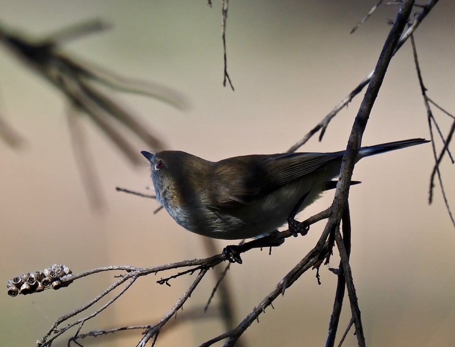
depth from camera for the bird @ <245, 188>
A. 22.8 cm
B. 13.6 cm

A.

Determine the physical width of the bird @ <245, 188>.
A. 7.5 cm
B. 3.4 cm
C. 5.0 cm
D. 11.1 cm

B.

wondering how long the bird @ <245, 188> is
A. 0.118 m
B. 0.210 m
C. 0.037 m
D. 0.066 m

A.

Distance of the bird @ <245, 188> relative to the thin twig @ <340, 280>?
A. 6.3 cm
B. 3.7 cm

A.

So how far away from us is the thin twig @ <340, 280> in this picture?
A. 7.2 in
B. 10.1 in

A.

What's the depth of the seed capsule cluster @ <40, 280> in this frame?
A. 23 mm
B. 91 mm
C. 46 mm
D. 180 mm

D.

